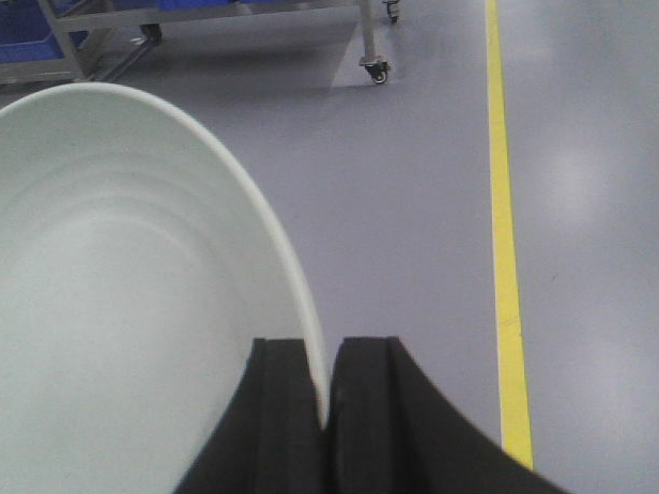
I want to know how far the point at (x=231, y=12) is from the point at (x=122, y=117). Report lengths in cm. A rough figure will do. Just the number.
220
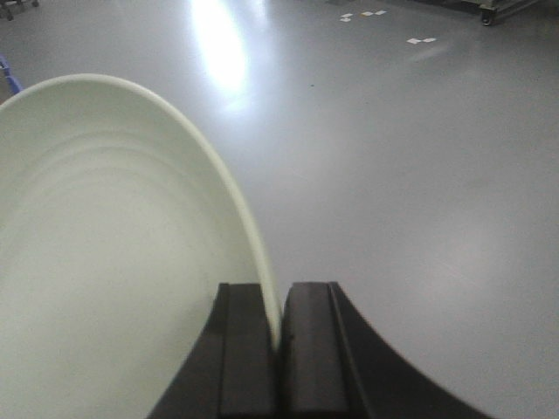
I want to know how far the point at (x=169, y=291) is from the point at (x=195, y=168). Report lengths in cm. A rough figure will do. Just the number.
5
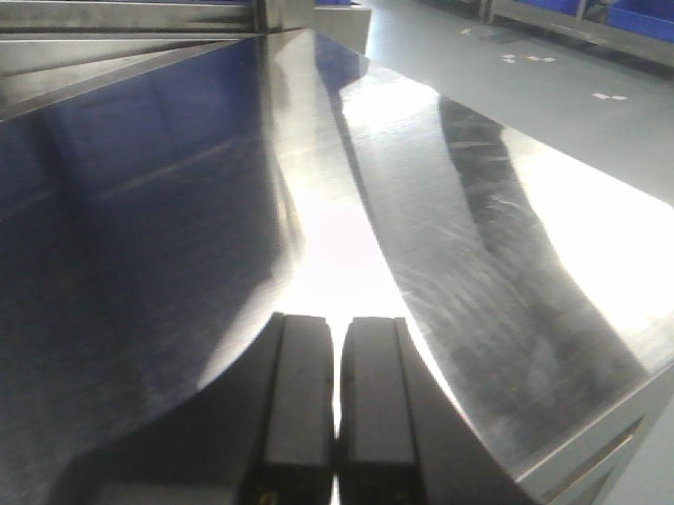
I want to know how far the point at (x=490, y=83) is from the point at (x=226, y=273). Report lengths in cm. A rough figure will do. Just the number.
197
